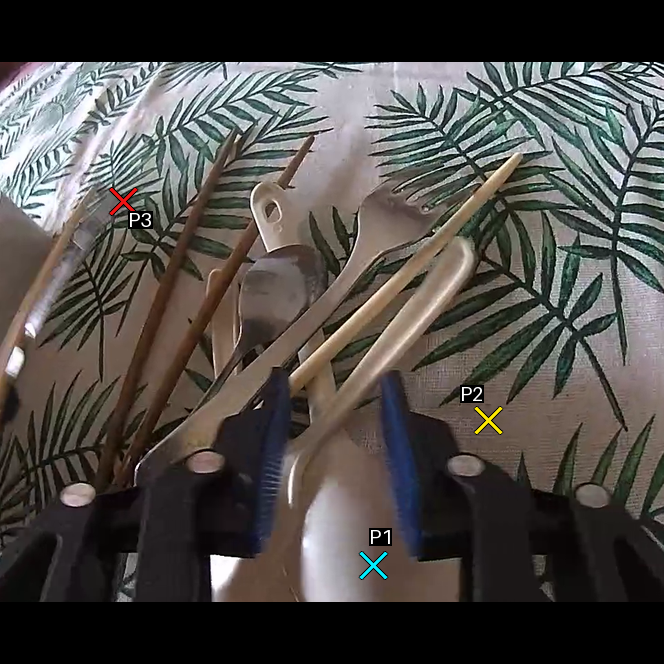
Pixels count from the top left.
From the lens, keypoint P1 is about 9.9 cm away.
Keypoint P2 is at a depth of 12.4 cm.
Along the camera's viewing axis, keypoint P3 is 22.0 cm out.
